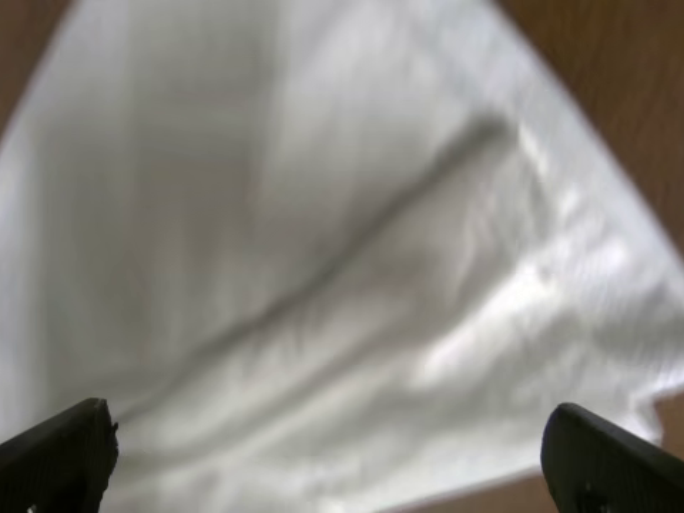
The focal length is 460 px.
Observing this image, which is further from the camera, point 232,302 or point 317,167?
point 232,302

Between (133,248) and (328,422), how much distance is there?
14.8 centimetres

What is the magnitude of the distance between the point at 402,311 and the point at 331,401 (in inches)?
2.31

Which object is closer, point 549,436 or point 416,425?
point 549,436

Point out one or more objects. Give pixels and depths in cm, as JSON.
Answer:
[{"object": "cloth", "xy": [304, 214], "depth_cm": 20.9}]

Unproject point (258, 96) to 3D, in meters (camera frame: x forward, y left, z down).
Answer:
(0.210, 0.038, -0.073)

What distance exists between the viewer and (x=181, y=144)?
235 millimetres

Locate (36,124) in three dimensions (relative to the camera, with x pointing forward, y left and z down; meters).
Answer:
(0.287, 0.195, -0.084)

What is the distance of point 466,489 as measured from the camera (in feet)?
0.633

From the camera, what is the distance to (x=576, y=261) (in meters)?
0.162

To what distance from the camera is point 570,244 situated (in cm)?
16.3

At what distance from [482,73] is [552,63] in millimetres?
23

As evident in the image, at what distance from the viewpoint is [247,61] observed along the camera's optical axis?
210mm

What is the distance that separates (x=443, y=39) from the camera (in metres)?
0.171

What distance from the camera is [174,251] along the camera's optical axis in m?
0.249

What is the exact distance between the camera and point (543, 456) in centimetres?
9.8

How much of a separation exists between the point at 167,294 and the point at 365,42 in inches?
6.58

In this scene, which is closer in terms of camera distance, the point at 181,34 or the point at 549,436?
the point at 549,436
